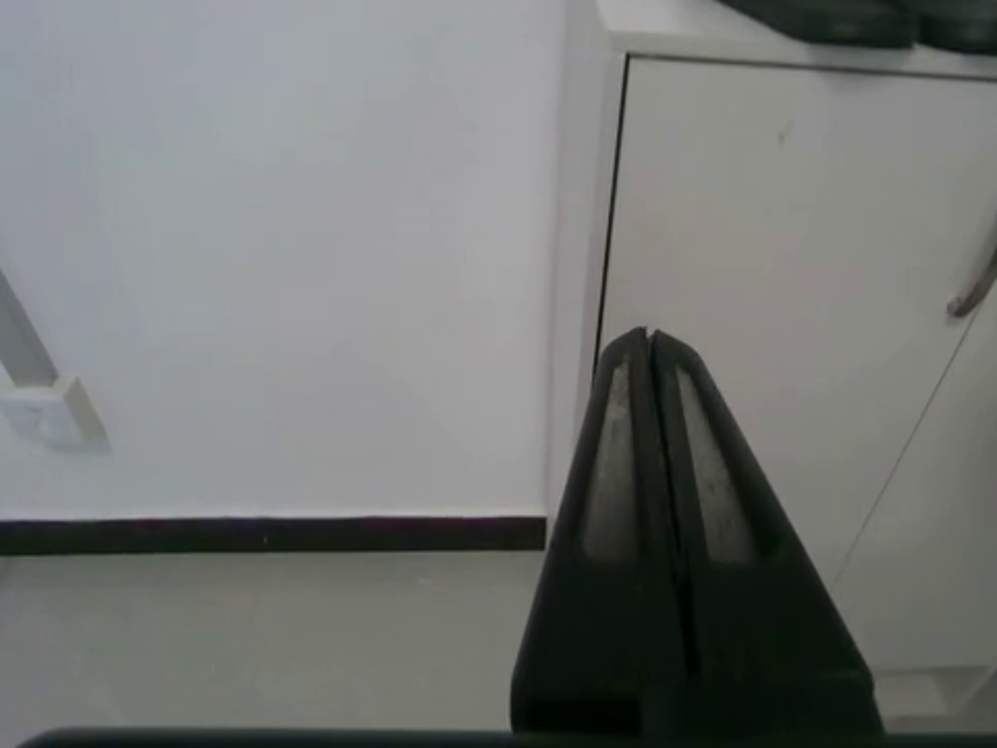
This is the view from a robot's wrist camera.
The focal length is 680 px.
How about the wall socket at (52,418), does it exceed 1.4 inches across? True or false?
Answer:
true
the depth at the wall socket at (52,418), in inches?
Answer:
23.6
